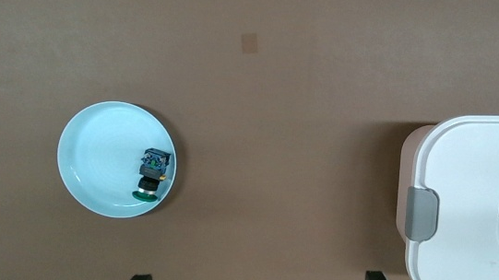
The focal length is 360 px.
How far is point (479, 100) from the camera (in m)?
0.559
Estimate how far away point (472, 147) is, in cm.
41.6
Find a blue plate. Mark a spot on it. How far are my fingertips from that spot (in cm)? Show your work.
Where the fingertips would meet: at (261, 278), depth ≈ 16.4 cm
Blue plate: at (92, 169), depth ≈ 57.2 cm
Ahead = object depth − fingertip depth = 57.2 − 16.4 = 40.8 cm
Right of the fingertips ≈ -29.8 cm
Down from the fingertips ≈ -2.2 cm
Total distance = √(ahead² + right² + down²) = √(40.8² + (-29.8)² + (-2.2)²) = 50.6 cm
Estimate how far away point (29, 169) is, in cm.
57.4
